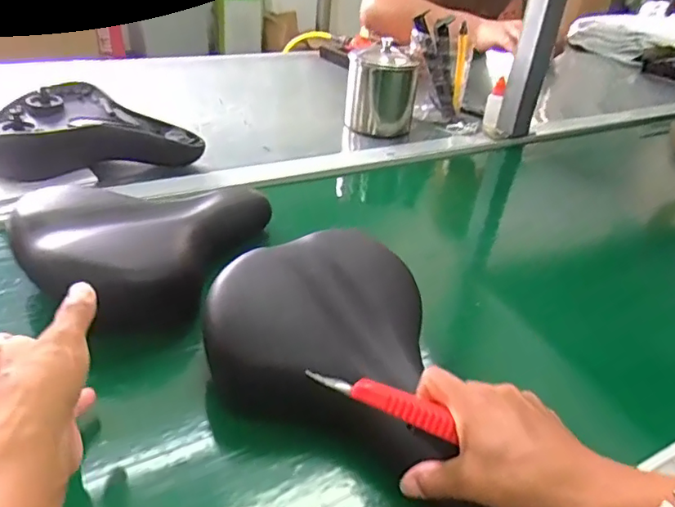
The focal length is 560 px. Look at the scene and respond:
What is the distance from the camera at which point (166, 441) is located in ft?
1.292

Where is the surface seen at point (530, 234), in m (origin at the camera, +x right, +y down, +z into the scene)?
(0.544, -0.054, 1.571)

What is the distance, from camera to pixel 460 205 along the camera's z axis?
1.041 meters

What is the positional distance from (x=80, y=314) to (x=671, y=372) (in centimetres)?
143.9

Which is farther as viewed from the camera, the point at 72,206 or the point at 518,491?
the point at 72,206

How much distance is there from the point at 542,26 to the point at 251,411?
2.405 feet

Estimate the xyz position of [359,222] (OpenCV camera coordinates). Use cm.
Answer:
(3.9, -5.7, 101.2)

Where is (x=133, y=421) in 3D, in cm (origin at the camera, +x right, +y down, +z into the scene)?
(-21.6, 17.8, 59.0)

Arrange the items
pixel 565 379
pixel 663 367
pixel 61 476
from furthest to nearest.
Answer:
pixel 663 367, pixel 565 379, pixel 61 476

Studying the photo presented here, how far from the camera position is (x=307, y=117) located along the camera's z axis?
96.6 centimetres

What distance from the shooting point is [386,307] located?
1.483ft

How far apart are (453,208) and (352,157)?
1.061 feet

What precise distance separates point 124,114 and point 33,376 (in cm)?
52.8

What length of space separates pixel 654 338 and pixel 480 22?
87.2 centimetres

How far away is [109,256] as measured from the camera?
50.3 centimetres

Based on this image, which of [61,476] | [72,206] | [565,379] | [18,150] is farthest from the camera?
[565,379]

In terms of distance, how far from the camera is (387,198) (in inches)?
40.24

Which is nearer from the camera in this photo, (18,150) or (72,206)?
(72,206)

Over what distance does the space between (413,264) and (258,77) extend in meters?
0.471

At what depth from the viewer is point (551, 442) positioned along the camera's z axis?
29.8 centimetres

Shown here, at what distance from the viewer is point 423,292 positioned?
1.100 metres

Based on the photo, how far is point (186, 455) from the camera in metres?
0.390

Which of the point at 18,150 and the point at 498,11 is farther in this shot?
the point at 498,11
